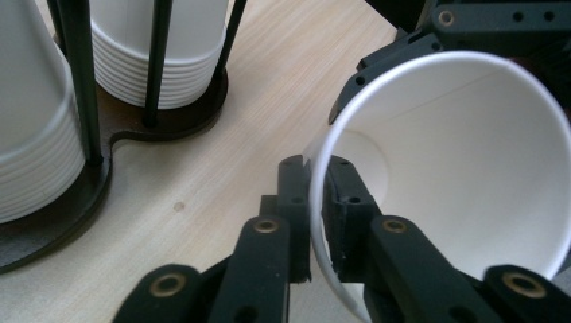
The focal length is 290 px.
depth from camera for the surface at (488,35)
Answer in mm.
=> ~102 mm
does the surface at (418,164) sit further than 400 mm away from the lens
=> No
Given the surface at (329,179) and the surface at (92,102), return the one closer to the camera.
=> The surface at (329,179)
